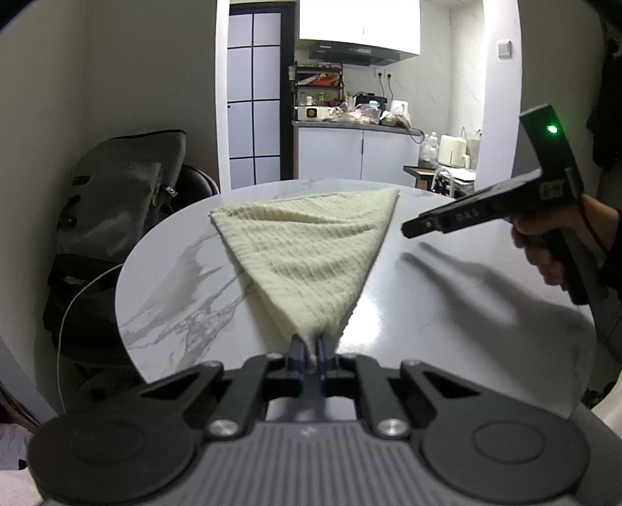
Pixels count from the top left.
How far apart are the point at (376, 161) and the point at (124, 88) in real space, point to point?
roughly 73.0 inches
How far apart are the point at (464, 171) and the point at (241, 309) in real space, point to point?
roughly 61.4 inches
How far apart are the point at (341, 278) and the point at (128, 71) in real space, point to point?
roughly 37.6 inches
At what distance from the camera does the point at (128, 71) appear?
roughly 23.5 inches
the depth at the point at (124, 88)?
roughly 24.6 inches
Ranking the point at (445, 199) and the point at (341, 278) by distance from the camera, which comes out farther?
the point at (445, 199)
